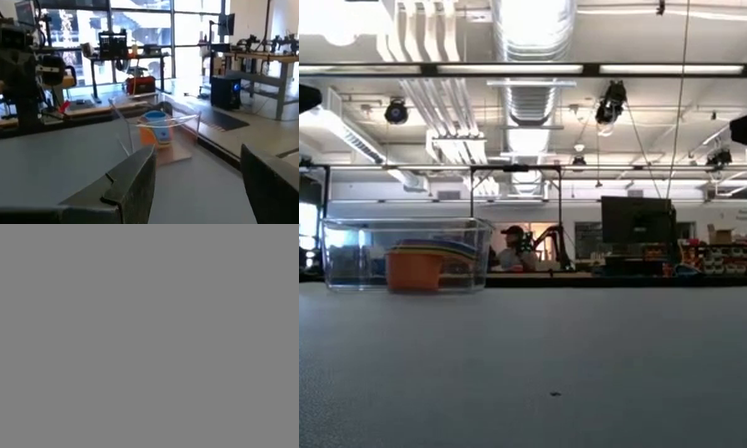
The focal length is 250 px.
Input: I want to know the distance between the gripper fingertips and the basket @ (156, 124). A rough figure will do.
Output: Looks like 404 mm.
